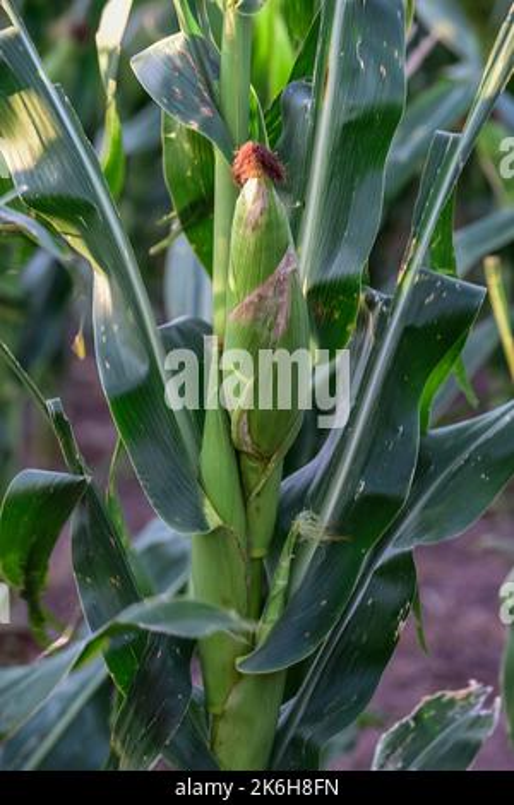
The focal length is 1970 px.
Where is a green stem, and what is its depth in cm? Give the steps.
Pixel: (240, 134)
Opposite edges: (216, 333), (240, 14)
Size in the image = √((240 − 216)² + (333 − 14)²) = 320 px
Actual size ≈ 22.4 cm
Distance from the camera = focal length × actual size ÷ size in the image = 1970 × 22.4 ÷ 320 = 137.9 cm
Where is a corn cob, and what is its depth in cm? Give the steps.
Pixel: (259, 331)
Opposite edges: (259, 146), (262, 554)
Size in the image = √((262 − 259)² + (554 − 146)²) = 408 px
Actual size ≈ 27.2 cm
Distance from the camera = focal length × actual size ÷ size in the image = 1970 × 27.2 ÷ 408 = 131.3 cm
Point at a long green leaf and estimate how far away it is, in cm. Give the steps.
Pixel: (369, 466)
Opposite edges: (276, 668), (448, 278)
Size in the image = √((448 − 276)² + (668 − 278)²) = 426 px
Actual size ≈ 30.3 cm
Distance from the camera = focal length × actual size ÷ size in the image = 1970 × 30.3 ÷ 426 = 140.1 cm
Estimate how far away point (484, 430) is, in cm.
147.1
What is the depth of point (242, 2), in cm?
136.2
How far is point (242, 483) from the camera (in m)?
1.404
